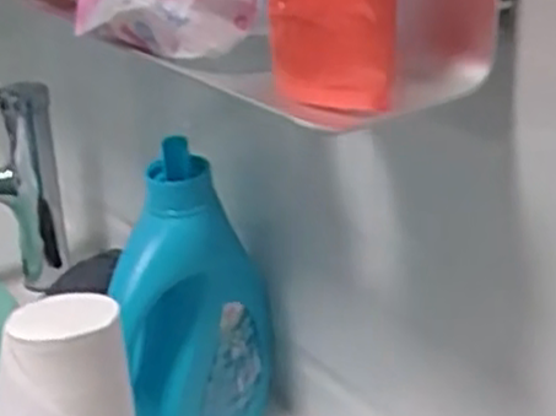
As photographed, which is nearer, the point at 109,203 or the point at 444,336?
the point at 444,336

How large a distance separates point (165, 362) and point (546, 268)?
0.822 ft

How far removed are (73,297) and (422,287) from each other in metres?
0.203

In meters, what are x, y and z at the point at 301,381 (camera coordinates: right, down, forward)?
(0.017, 0.126, 0.666)

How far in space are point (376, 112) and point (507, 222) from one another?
13.0 centimetres

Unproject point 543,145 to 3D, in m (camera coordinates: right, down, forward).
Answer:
(0.121, -0.029, 0.420)

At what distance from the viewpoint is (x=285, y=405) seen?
69.1cm

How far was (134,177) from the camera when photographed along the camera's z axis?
2.955 feet

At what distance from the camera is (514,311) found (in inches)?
20.28

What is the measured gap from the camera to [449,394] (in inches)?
22.31

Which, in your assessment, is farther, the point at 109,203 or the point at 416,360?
the point at 109,203

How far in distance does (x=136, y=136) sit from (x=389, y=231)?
1.281ft

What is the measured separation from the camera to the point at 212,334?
60.3 cm

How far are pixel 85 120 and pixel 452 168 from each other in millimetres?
528

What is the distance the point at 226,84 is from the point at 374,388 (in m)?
0.277

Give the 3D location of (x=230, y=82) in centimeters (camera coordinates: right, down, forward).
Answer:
(-2.2, -5.7, 40.8)

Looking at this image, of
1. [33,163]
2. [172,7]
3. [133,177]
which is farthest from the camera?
[133,177]

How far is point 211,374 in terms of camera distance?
612mm

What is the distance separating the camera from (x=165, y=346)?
594 millimetres

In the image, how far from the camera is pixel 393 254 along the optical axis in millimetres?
539

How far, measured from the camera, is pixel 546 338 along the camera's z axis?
516 millimetres

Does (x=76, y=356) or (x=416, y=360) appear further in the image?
(x=416, y=360)

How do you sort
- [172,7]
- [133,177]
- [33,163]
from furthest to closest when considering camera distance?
1. [133,177]
2. [33,163]
3. [172,7]
